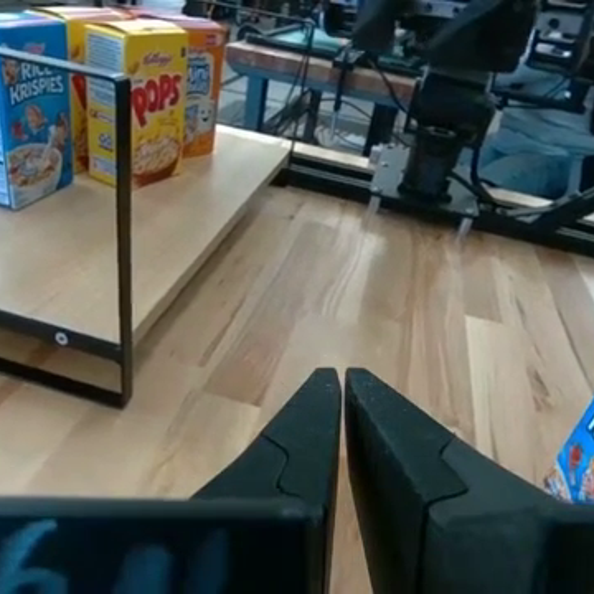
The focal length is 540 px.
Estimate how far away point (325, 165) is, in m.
0.667
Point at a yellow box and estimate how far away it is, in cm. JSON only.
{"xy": [139, 48], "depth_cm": 39.4}
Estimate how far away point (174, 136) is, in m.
0.465
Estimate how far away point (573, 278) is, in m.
0.555
